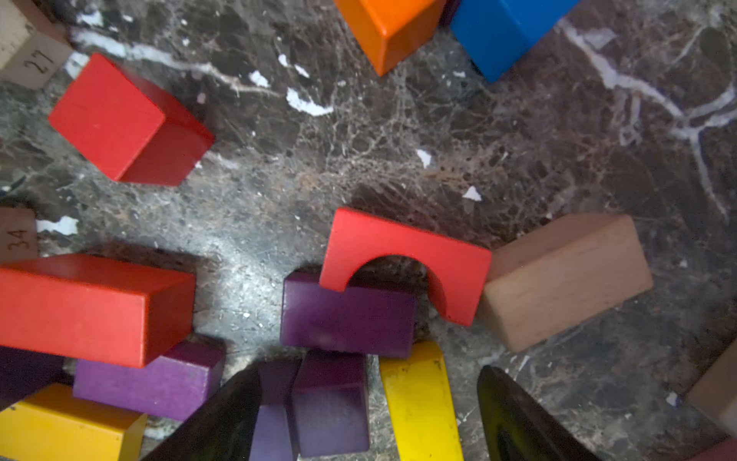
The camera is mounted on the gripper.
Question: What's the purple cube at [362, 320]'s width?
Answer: Looks like 2.8 centimetres.

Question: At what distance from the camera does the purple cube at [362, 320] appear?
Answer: Approximately 11.3 centimetres.

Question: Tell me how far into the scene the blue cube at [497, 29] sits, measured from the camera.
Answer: That's 9.4 centimetres.

